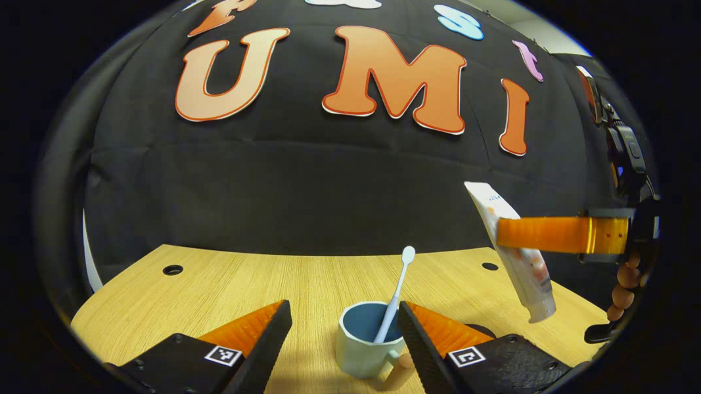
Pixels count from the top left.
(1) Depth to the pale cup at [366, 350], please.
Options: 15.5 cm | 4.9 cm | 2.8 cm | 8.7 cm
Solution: 15.5 cm
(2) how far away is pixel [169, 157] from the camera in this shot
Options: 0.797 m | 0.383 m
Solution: 0.383 m
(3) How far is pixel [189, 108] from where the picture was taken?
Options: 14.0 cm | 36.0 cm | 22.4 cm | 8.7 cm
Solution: 36.0 cm
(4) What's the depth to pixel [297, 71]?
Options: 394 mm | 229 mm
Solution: 394 mm
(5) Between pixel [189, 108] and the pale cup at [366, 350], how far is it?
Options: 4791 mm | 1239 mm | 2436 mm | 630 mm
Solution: 630 mm
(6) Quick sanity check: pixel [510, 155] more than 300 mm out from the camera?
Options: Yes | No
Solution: Yes
